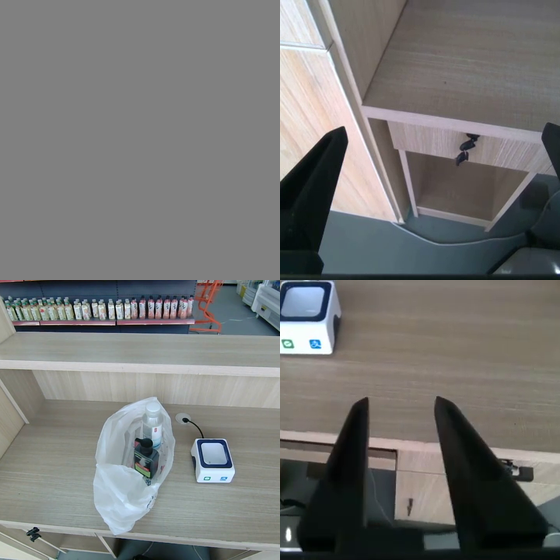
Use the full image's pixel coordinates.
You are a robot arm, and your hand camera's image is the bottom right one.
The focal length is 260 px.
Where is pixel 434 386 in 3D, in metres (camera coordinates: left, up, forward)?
(-0.022, 0.052, 0.406)

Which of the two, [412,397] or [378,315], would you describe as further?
[378,315]

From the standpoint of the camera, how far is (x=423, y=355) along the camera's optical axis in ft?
1.442

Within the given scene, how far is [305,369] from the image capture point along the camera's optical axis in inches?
15.09

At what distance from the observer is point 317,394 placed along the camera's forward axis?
36.2cm

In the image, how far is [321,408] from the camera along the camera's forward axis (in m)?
0.351

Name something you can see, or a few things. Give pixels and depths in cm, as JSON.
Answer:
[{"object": "scanner", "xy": [304, 319], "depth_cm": 35.6}]

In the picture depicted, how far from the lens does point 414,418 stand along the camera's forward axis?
37.0 cm

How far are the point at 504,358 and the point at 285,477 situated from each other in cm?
86.5

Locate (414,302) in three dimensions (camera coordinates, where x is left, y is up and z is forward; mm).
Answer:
(13, 243, 527)

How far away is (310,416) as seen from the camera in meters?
0.341

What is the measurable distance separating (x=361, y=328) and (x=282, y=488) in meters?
0.734

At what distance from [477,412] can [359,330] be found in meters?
0.257

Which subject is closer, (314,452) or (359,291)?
(314,452)

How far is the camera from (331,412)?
13.81 inches

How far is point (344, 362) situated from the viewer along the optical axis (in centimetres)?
40.5

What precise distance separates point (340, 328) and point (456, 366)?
0.728 feet
